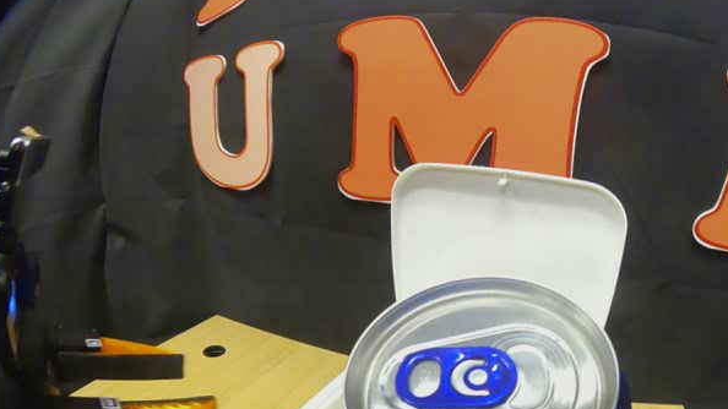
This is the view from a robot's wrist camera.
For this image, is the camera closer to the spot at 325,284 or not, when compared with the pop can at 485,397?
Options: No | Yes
No
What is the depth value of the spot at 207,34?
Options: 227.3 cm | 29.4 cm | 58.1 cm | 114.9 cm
58.1 cm
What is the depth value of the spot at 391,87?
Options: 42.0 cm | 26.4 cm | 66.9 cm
42.0 cm
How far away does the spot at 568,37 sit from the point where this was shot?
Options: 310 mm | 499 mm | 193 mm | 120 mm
310 mm
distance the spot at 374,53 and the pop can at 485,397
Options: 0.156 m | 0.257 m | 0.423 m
0.423 m
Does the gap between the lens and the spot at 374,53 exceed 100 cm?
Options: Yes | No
No
